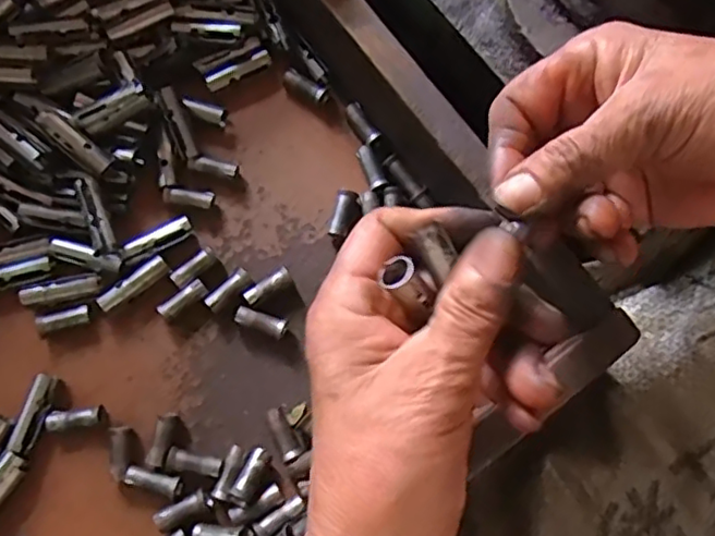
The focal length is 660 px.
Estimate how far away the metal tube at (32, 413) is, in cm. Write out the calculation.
Edge pixels: (48, 375), (14, 453)
Actual size ≈ 4.0 cm
Size in the image = √((48 - 14)² + (453 - 375)²) = 85 px
Distance from the camera = focal length × actual size / size in the image = 660 × 4.0 / 85 = 31.1 cm
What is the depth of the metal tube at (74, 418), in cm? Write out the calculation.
Edge pixels: (44, 422), (105, 415)
Actual size ≈ 2.9 cm
Size in the image = √((105 - 44)² + (422 - 415)²) = 61 px
Distance from the camera = focal length × actual size / size in the image = 660 × 2.9 / 61 = 31.4 cm
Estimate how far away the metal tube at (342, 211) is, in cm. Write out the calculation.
Edge pixels: (353, 191), (340, 238)
Actual size ≈ 2.5 cm
Size in the image = √((353 - 340)² + (238 - 191)²) = 49 px
Distance from the camera = focal length × actual size / size in the image = 660 × 2.5 / 49 = 33.7 cm
